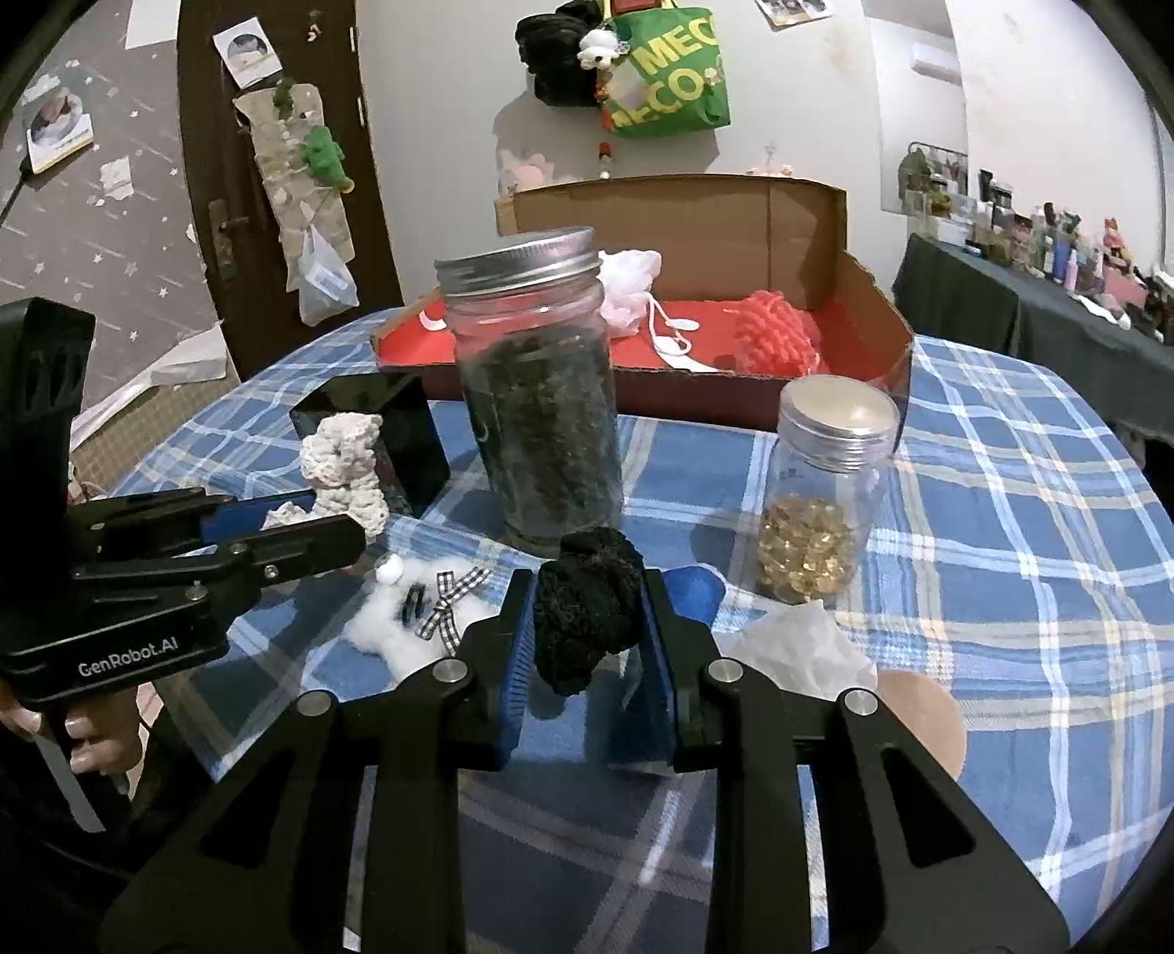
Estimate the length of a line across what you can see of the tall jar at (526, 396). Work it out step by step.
True span ~ 5.4 cm
Opposite edges: (468, 413), (613, 373)
Apparent span = sqrt((613 - 468)**2 + (413 - 373)**2) = 150 px
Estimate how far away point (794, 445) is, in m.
0.128
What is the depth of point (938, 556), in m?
0.154
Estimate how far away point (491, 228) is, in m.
1.411
